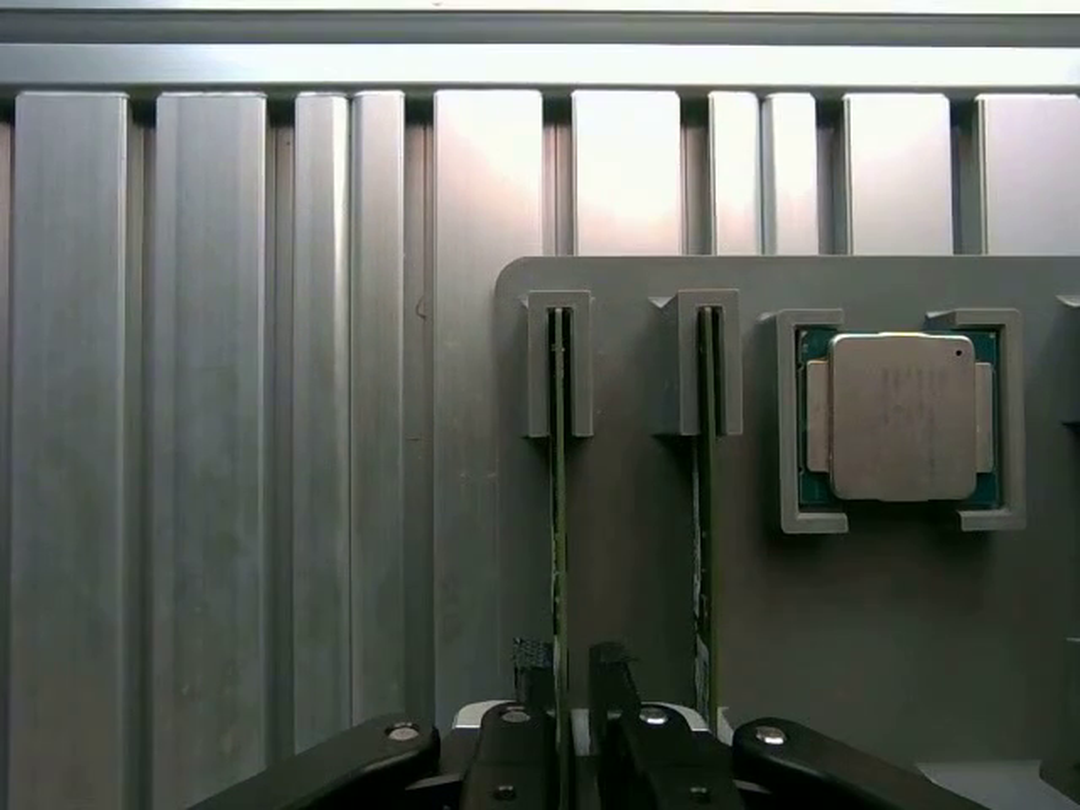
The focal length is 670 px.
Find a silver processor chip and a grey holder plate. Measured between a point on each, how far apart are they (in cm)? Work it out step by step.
Silver processor chip: at (901, 417), depth: about 16.8 cm
Grey holder plate: at (640, 574), depth: about 18.0 cm
Difference in the image plane: about 7.8 cm
Depth difference = 18.0 - 16.8 = 1.2 cm
Total distance = sqrt(difference in the image plane^2 + depth difference^2) = sqrt(7.8^2 + 1.2^2) = 7.9 cm
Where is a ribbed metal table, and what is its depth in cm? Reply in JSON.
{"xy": [220, 421], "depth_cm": 18.7}
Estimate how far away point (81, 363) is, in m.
0.186
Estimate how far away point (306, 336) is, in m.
0.188
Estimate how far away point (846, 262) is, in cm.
18.5
